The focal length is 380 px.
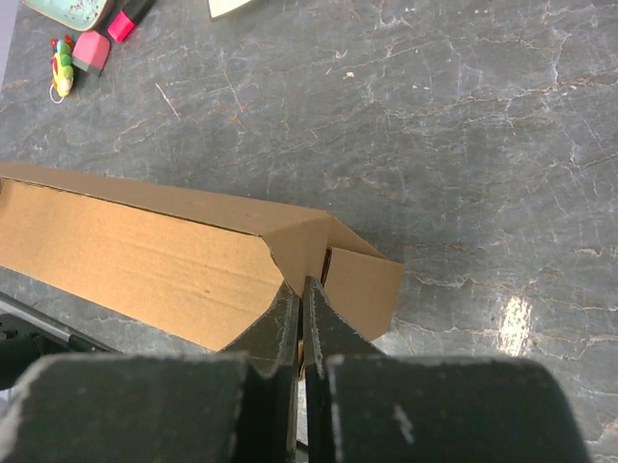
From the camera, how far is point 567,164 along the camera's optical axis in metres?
0.282

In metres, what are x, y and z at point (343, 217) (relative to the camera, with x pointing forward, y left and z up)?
(0.353, -0.034, 0.014)

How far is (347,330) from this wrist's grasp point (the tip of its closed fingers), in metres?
0.058

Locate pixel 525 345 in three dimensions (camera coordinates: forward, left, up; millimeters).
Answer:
(284, -166, -86)

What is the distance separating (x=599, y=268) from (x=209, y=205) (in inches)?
10.79

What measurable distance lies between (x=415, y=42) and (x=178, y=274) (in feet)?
0.951

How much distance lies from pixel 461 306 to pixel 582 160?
142 mm

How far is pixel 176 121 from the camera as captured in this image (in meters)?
0.446

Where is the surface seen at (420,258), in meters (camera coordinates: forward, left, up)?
(0.320, -0.096, -0.023)

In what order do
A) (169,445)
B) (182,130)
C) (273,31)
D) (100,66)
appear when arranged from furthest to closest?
(100,66)
(182,130)
(273,31)
(169,445)

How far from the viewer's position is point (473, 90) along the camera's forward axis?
31.3cm

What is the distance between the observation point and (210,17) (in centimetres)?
40.7

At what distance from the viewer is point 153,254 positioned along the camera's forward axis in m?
0.200

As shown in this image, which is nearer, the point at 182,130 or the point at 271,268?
the point at 271,268

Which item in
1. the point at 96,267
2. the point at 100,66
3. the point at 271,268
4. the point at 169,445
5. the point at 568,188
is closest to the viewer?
the point at 169,445

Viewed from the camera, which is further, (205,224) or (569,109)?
(569,109)

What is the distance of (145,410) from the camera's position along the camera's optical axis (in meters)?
0.031

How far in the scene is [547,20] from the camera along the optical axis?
0.965ft

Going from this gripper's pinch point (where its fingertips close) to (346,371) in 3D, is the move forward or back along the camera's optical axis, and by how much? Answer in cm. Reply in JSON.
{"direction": "back", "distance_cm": 11.5}

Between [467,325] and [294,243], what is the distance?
21.8 centimetres

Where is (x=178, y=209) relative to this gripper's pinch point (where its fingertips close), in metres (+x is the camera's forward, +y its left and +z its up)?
(0.043, 0.064, 0.032)

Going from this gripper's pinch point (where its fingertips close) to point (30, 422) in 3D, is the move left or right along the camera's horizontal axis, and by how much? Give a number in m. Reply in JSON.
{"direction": "left", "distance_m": 0.021}

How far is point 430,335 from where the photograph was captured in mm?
313

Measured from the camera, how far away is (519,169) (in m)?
0.295

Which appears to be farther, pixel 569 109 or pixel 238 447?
pixel 569 109

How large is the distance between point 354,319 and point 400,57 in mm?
245
